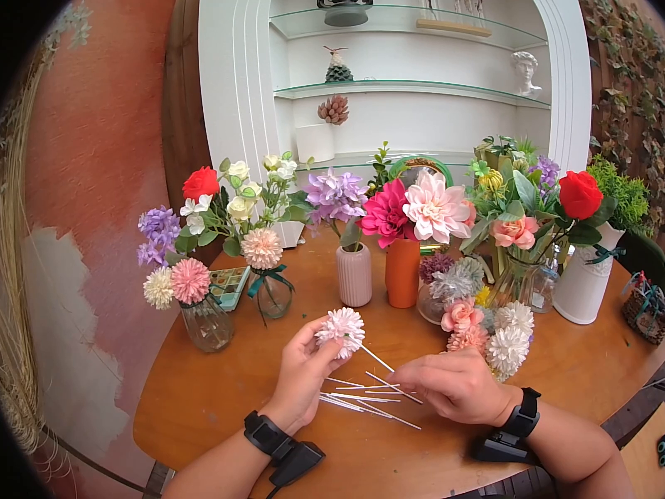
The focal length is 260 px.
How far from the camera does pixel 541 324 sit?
0.348 meters

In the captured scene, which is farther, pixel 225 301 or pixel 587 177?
pixel 225 301

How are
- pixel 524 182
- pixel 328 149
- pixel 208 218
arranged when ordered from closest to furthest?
pixel 524 182 → pixel 208 218 → pixel 328 149

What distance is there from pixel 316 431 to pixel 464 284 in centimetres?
29.5

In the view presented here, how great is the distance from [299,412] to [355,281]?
0.248 m

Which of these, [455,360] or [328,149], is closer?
[455,360]

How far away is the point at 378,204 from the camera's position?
0.364 metres

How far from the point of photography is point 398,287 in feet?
1.480

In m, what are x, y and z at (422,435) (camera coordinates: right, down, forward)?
(0.108, 0.235, 0.245)

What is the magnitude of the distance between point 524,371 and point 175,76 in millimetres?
1251

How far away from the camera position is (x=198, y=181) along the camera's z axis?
1.110 ft

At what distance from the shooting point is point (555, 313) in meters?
0.353

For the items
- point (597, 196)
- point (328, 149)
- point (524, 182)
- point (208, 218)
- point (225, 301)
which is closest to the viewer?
point (597, 196)

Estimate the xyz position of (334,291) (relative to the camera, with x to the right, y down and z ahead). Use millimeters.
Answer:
(4, 88, 527)

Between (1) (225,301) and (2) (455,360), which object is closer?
(2) (455,360)

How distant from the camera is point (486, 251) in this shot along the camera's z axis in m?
0.563

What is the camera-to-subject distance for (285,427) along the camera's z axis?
0.231 meters

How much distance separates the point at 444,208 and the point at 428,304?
0.632 feet

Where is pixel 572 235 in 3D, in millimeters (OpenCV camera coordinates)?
(302, -23, 215)

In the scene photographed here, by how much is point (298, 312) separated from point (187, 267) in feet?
0.767

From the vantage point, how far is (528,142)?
1.404 ft

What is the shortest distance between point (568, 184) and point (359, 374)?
377 millimetres

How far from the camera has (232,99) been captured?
1.609ft
